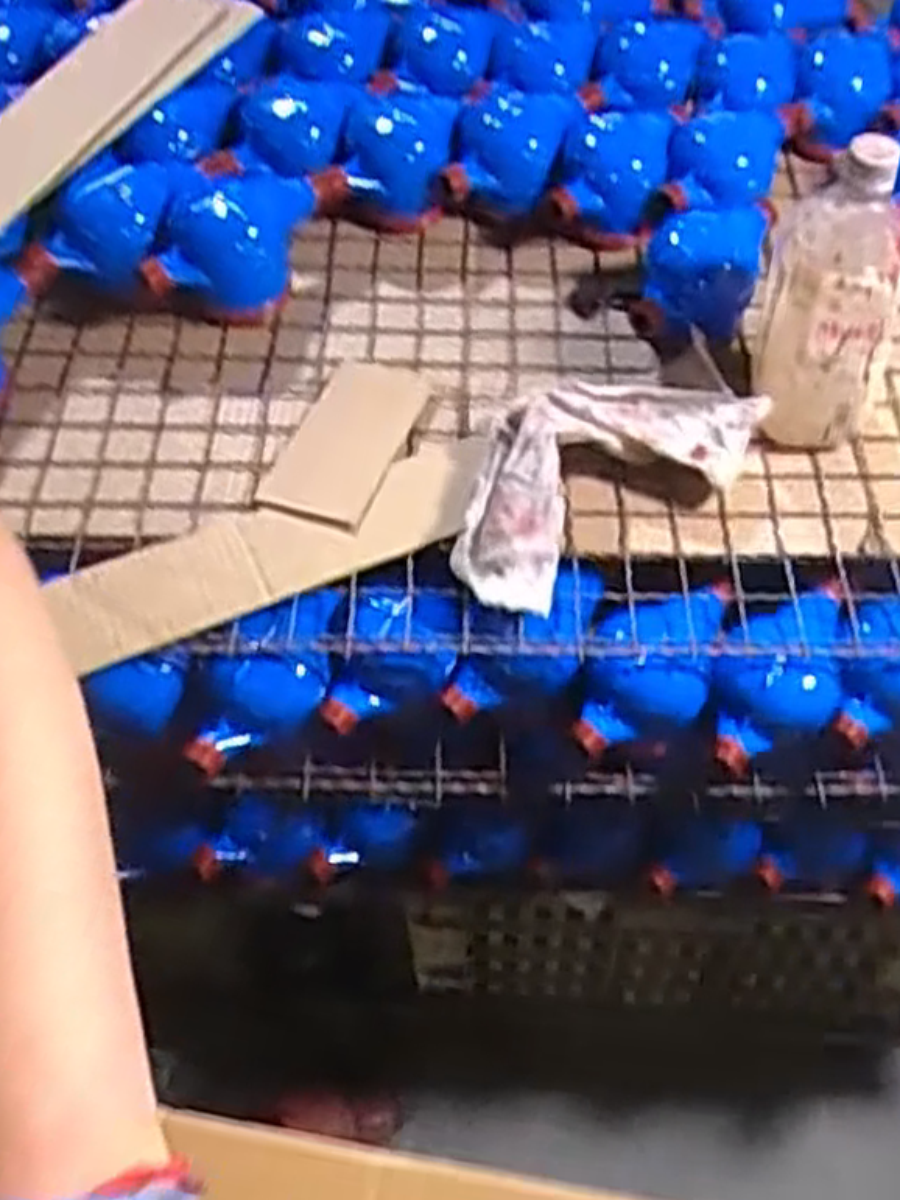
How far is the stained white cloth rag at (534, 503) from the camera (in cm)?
77.2
